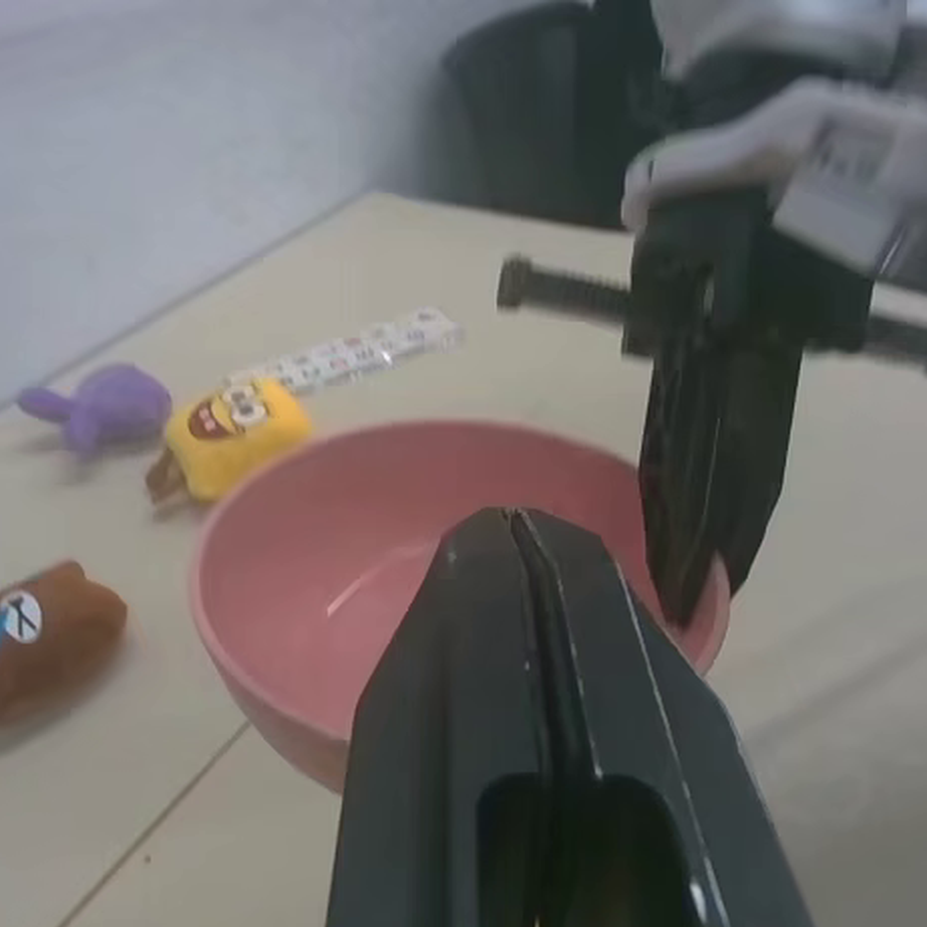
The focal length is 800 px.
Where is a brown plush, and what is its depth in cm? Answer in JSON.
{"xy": [21, 648], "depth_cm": 38.1}
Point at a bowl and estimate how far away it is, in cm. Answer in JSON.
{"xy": [324, 588], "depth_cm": 20.8}
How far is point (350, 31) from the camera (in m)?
0.854
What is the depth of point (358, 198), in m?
0.938
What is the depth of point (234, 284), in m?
0.804
